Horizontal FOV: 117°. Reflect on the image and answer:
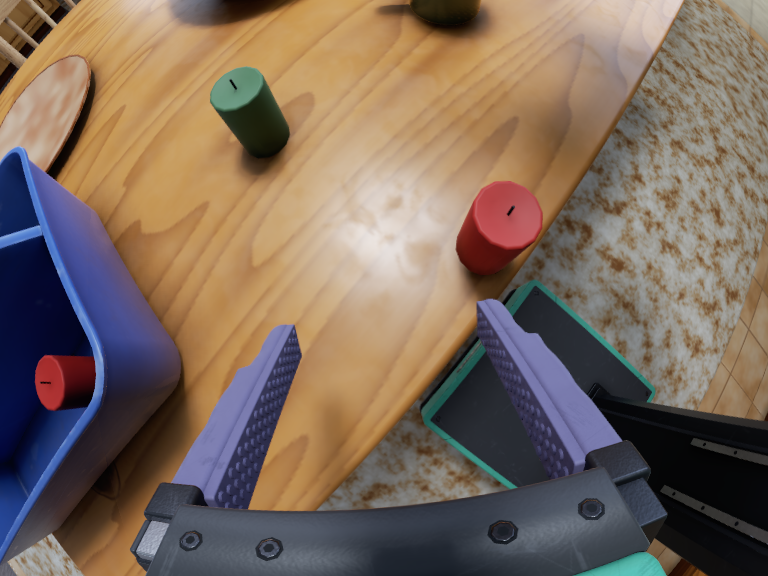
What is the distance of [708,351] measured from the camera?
3.107ft

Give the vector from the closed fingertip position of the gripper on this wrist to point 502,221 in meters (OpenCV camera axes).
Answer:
(0.067, -0.057, 0.041)

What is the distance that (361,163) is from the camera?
0.973ft

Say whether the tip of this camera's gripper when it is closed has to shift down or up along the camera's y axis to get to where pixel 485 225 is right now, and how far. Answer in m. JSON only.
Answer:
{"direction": "up", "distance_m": 0.054}

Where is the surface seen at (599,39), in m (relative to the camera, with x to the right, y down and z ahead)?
(0.243, -0.280, 0.312)

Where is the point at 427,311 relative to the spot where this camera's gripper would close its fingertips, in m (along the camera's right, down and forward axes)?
(0.031, -0.001, 0.107)

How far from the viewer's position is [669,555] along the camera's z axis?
834mm

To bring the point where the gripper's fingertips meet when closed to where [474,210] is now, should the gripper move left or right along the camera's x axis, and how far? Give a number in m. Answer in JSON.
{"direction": "right", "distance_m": 0.050}

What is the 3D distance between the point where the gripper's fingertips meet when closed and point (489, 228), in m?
0.088

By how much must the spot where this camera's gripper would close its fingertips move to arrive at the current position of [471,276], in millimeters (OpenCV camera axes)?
(64, -27, 110)

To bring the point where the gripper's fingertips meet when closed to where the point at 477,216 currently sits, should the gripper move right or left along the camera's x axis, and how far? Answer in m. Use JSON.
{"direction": "right", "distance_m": 0.052}

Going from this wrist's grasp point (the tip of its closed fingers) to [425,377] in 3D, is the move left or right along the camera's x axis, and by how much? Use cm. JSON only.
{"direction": "right", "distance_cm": 2.9}

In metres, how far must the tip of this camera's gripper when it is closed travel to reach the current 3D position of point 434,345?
0.112

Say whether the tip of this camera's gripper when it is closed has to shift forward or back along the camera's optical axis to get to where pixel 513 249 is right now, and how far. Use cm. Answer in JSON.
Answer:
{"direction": "forward", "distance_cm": 3.7}

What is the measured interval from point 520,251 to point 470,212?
0.038m

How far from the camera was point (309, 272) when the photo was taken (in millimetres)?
284

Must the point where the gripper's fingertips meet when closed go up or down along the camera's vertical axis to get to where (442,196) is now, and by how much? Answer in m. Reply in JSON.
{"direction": "up", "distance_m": 0.091}

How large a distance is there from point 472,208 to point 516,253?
0.038 m

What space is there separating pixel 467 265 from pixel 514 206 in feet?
0.260

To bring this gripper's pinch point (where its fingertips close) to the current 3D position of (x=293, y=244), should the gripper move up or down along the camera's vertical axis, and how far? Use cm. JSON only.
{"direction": "up", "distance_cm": 5.3}
